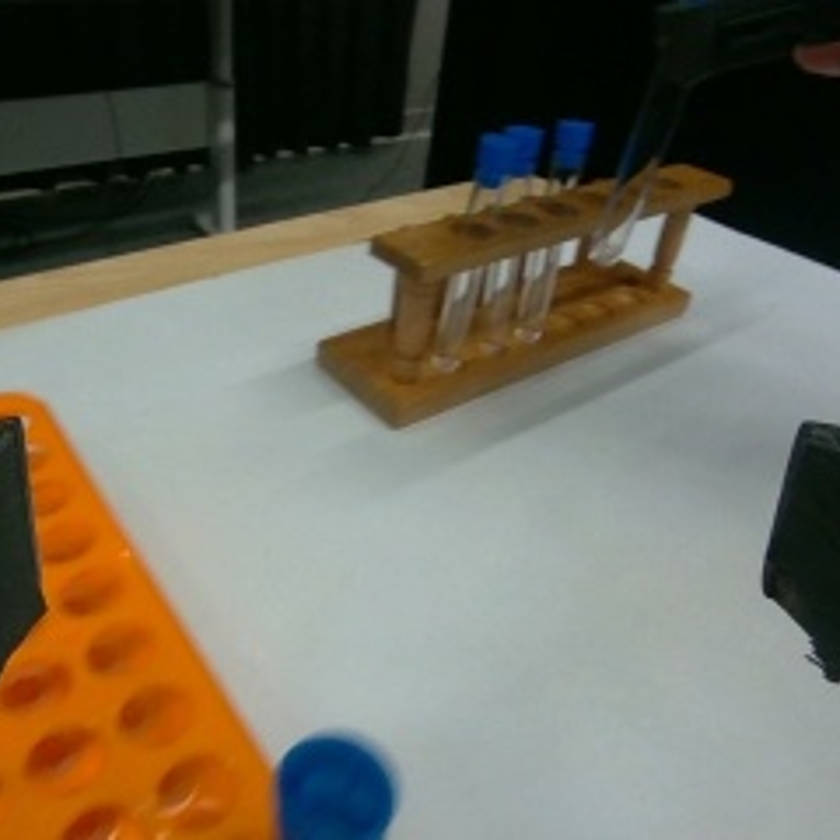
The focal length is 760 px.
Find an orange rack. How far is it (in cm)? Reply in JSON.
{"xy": [103, 750], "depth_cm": 17.7}
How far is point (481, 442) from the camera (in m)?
0.362
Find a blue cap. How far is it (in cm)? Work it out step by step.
Pixel: (337, 792)
Edge pixels: (278, 787), (393, 787)
Size in the image = 393 - 278 = 115 px
True size ≈ 1.6 cm
Distance = focal length × true size / size in the image = 760 × 1.6 / 115 = 10.6 cm
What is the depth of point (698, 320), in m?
0.478
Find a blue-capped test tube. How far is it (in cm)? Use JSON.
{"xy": [495, 148], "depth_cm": 32.7}
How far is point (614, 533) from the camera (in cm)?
31.7
